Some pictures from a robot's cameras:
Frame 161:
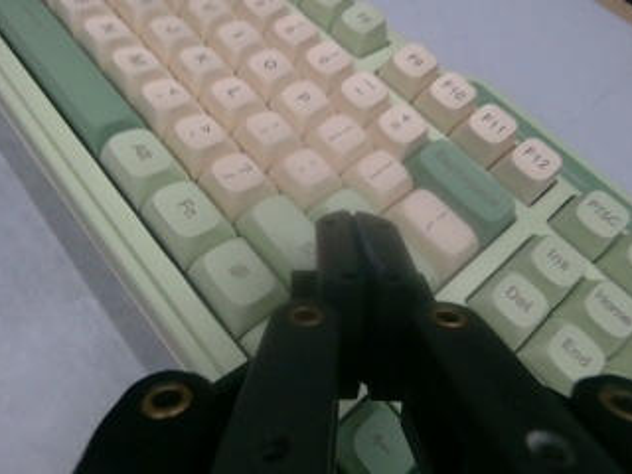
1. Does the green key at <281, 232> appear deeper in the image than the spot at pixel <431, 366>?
Yep.
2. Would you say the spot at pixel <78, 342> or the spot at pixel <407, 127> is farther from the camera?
The spot at pixel <407, 127>.
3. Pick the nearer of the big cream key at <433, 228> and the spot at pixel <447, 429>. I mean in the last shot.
The spot at pixel <447, 429>.
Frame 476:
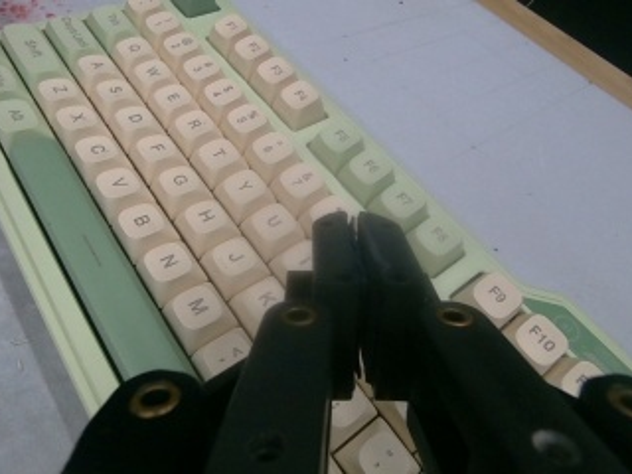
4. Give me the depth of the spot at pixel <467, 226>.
Around 21.4cm.
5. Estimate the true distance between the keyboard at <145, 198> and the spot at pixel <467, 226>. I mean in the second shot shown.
Around 15.0cm.
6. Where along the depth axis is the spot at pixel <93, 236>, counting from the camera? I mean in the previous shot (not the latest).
Around 12.4cm.
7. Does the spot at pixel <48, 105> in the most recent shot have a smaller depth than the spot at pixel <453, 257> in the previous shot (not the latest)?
Nope.
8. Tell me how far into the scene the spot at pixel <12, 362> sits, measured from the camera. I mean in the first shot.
Around 11.4cm.
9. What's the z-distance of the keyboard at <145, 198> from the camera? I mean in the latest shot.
Around 15.3cm.
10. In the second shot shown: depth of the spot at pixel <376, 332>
Around 7.8cm.
